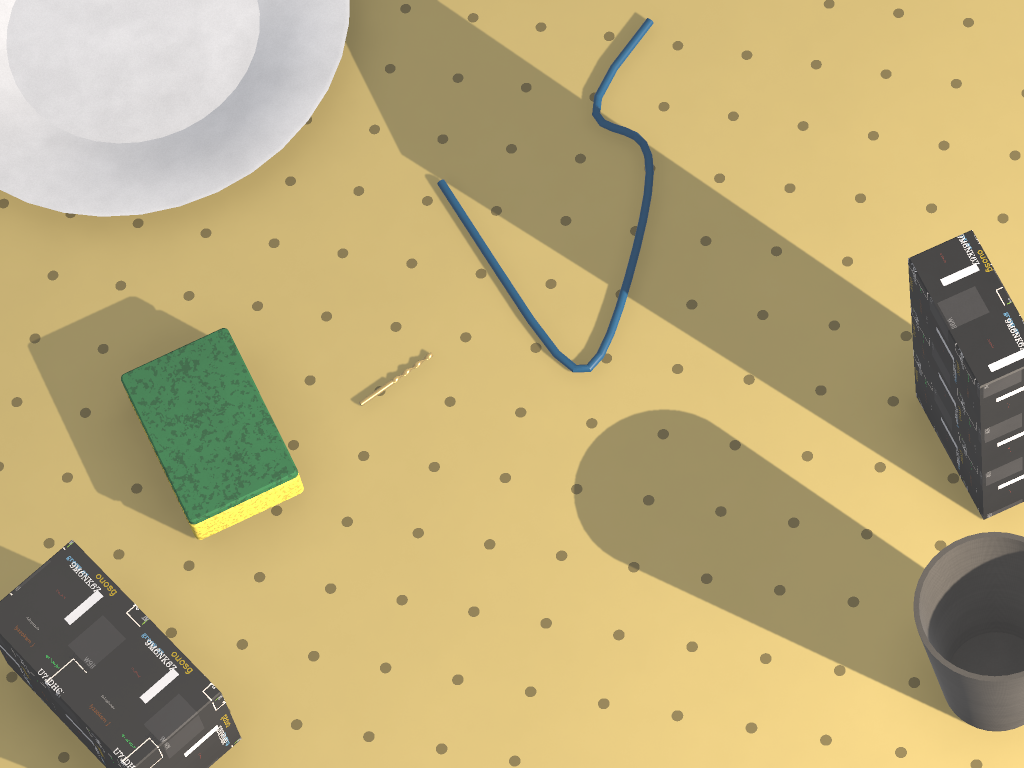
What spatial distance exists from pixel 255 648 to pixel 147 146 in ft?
1.086

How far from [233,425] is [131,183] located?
18.2 cm

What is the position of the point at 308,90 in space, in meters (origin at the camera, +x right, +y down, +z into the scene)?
(-0.121, -0.174, 2.693)

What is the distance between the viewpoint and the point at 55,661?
2.491m

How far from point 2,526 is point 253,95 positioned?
305 mm

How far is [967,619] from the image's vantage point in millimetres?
2494

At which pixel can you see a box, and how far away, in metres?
(970,368), 2.396 metres

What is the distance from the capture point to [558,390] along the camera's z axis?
8.561ft

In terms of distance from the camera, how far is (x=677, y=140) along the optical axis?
2.671 metres

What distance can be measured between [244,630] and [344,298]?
8.42 inches

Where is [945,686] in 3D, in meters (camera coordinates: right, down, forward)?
(0.234, 0.163, 2.450)

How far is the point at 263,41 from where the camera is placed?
272.4cm

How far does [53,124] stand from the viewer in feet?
8.911

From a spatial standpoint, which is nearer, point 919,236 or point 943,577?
point 943,577

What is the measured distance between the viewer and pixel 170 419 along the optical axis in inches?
102.19

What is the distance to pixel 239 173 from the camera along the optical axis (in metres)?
2.672

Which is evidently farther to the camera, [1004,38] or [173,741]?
[1004,38]

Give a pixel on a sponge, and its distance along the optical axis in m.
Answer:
[212, 433], 2.589 m
